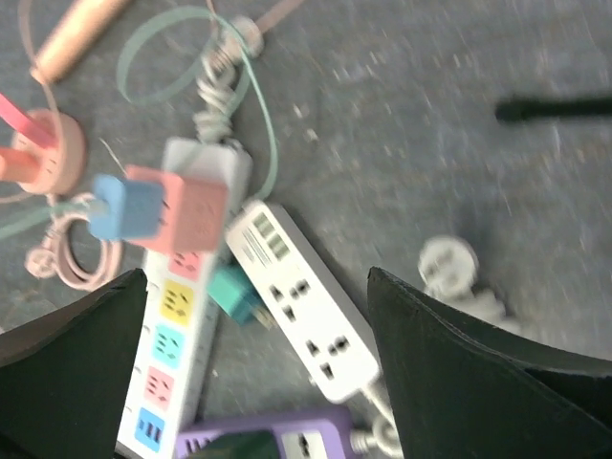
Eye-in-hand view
If crop_x is updated from the pink strip at [18, 120]'s center x to the white power strip at [314, 311]'s center x, does the crop move toward the right or left?
Answer: Right
To slide the pink strip at [18, 120] away from the white power strip at [314, 311], which way do I push it, left or right, from the camera's view?
Answer: Left
